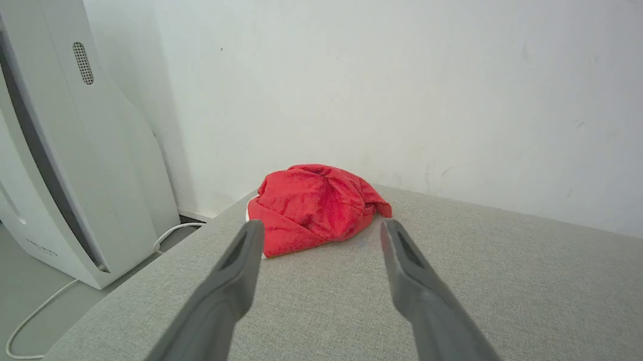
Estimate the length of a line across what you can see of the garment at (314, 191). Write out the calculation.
Actual size ≈ 10.3 cm
Edges: (308, 164), (326, 242)
Apparent size = √((326 - 308)² + (242 - 164)²) = 80 px
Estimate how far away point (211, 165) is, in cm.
92.0
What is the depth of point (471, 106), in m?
0.56
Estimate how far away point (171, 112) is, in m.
0.88
